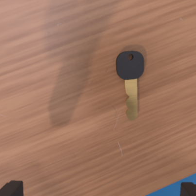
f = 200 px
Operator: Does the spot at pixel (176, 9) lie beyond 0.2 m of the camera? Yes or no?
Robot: no
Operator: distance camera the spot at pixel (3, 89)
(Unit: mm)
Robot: 121 mm
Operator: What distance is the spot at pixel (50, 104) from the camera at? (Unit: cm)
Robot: 12.8 cm
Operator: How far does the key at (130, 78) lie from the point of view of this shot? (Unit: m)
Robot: 0.128 m
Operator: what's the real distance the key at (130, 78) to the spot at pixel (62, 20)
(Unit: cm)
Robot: 5.4 cm
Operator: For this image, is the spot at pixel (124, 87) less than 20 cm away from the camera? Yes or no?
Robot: yes
